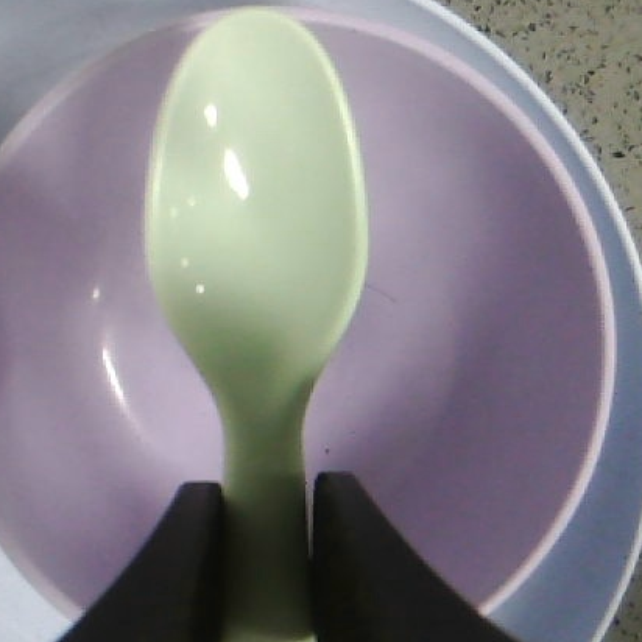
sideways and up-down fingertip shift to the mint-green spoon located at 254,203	2 mm left, 46 mm up
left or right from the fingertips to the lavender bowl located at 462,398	right
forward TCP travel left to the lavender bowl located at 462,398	74 mm
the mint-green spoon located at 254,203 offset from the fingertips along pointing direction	23 mm
